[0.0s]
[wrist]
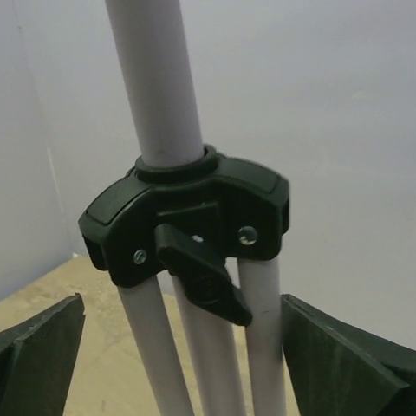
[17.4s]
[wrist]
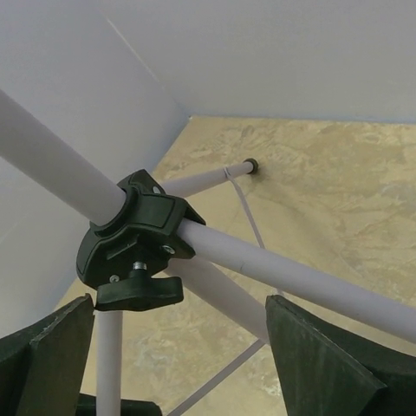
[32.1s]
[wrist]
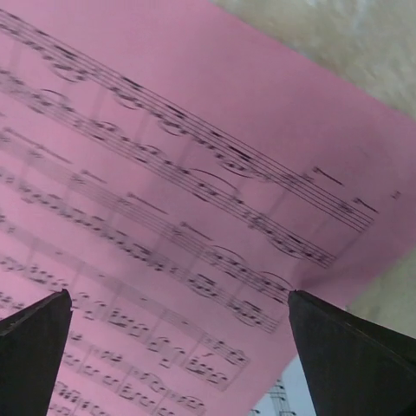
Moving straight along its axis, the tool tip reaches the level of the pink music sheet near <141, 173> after 0.040 meters.
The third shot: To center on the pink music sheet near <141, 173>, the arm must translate left.
